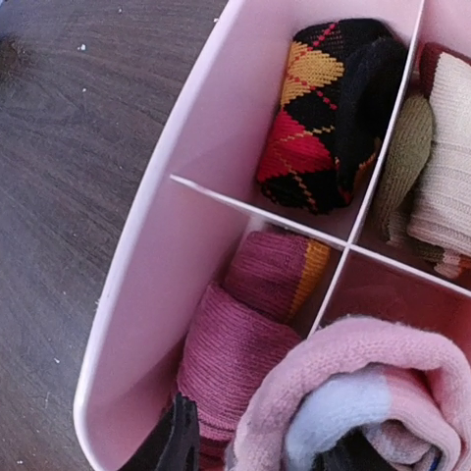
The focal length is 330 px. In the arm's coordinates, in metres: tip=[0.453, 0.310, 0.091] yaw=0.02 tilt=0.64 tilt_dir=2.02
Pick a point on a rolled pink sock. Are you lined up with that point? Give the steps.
Rolled pink sock: pixel (362, 384)
Spot straight below the gripper: (254, 411)
Gap right in the picture ≈ 0.031 m
Gap up in the picture ≈ 0.015 m
Picture right, in the arm's axes = (cos(yaw), sin(yaw)) = (cos(0.02), sin(0.02)) = (1.000, 0.020)
Picture up, in the arm's axes = (-sin(yaw), cos(yaw)) = (-0.020, 1.000)
Move = gap right × picture right + gap up × picture up = 0.031 × (1.000, 0.020) + 0.015 × (-0.020, 1.000) = (0.031, 0.016) m
Goal = tip + move = (0.453, 0.310) + (0.031, 0.016) = (0.484, 0.326) m
Distance to move = √(0.031² + 0.016²) = 0.035 m
Lined up (within 0.02 m)? 0.035 ≥ 0.02, so no
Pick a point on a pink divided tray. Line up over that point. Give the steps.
Pink divided tray: pixel (137, 255)
Spot straight below the gripper: (254, 411)
Gap right in the picture ≈ -0.034 m
Gap up in the picture ≈ 0.049 m
Picture right, in the arm's axes = (cos(yaw), sin(yaw)) = (cos(0.02), sin(0.02)) = (1.000, 0.020)
Picture up, in the arm's axes = (-sin(yaw), cos(yaw)) = (-0.020, 1.000)
Move = gap right × picture right + gap up × picture up = -0.034 × (1.000, 0.020) + 0.049 × (-0.020, 1.000) = (-0.035, 0.048) m
Goal = tip + move = (0.453, 0.310) + (-0.035, 0.048) = (0.418, 0.358) m
Distance to move = √((-0.035)² + 0.048²) = 0.059 m
Already lined up (within 0.02 m)? 0.059 ≥ 0.02, so no
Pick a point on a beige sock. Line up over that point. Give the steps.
Beige sock: pixel (470, 167)
Spot straight below the gripper: (254, 411)
Gap right in the picture ≈ 0.081 m
Gap up in the picture ≈ 0.080 m
Picture right, in the arm's axes = (cos(yaw), sin(yaw)) = (cos(0.02), sin(0.02)) = (1.000, 0.020)
Picture up, in the arm's axes = (-sin(yaw), cos(yaw)) = (-0.020, 1.000)
Move = gap right × picture right + gap up × picture up = 0.081 × (1.000, 0.020) + 0.080 × (-0.020, 1.000) = (0.079, 0.082) m
Goal = tip + move = (0.453, 0.310) + (0.079, 0.082) = (0.532, 0.392) m
Distance to move = √(0.079² + 0.082²) = 0.114 m
Already lined up (within 0.02 m)? 0.114 ≥ 0.02, so no
